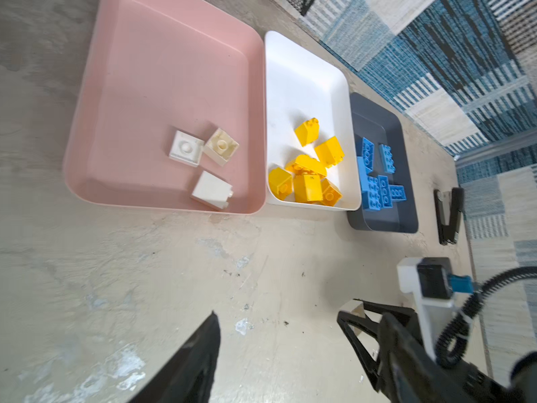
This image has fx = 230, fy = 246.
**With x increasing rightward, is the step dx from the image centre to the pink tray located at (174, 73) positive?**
no

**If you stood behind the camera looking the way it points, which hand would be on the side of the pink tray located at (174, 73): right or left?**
left

